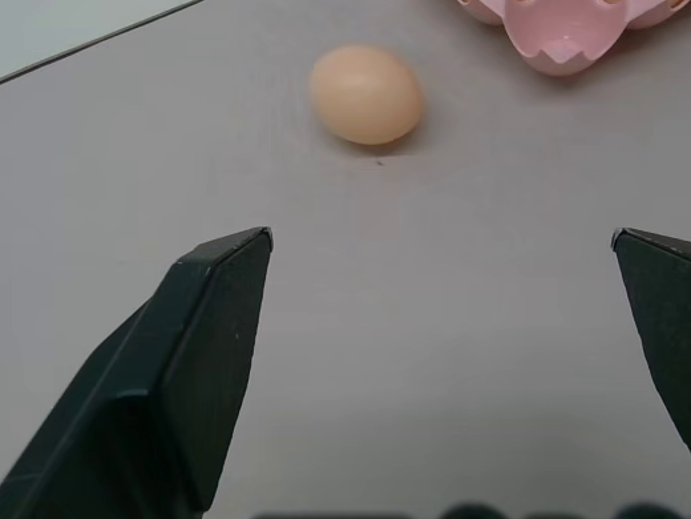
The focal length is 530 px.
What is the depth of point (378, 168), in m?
0.213
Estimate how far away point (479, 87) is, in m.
0.235
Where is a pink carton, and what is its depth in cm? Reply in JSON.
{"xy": [562, 29], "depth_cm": 23.4}
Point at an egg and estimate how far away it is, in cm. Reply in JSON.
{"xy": [364, 91], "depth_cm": 19.8}
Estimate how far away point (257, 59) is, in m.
0.261
